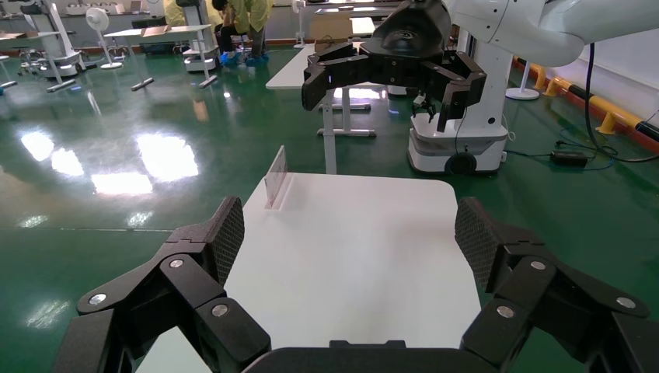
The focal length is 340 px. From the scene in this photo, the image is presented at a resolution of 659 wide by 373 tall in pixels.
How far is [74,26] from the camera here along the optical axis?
3.62 metres

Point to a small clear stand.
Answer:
(276, 175)
